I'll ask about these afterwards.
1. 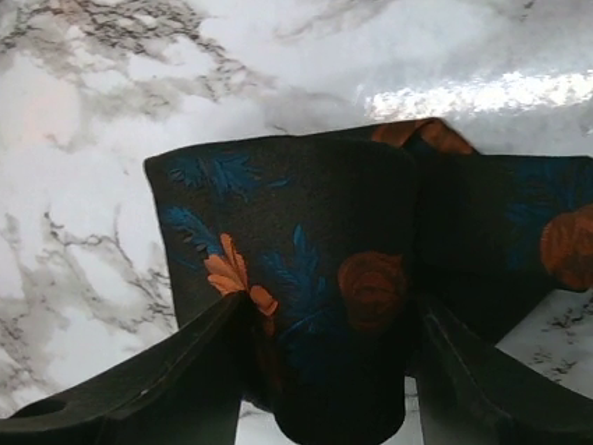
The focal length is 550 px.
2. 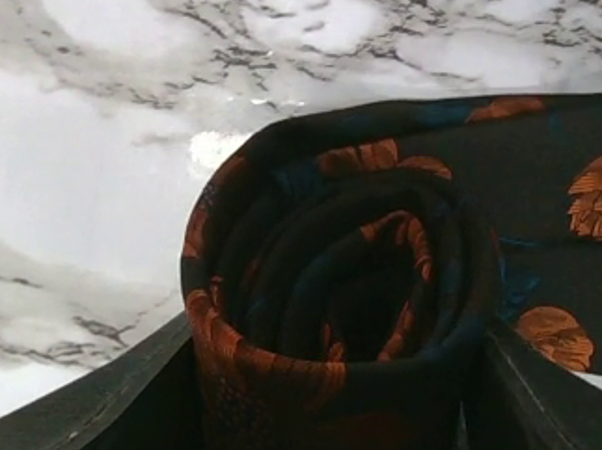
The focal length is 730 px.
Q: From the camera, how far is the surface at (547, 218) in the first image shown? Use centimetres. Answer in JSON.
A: {"result_cm": 13.2}
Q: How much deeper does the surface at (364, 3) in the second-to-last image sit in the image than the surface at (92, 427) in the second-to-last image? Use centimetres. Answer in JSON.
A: {"result_cm": 9.8}
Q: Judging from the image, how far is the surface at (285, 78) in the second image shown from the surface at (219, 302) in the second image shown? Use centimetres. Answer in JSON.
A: {"result_cm": 6.8}
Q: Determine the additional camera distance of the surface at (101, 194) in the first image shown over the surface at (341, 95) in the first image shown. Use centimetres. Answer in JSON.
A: {"result_cm": 7.9}
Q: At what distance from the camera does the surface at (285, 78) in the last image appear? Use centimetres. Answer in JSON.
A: {"result_cm": 17.6}
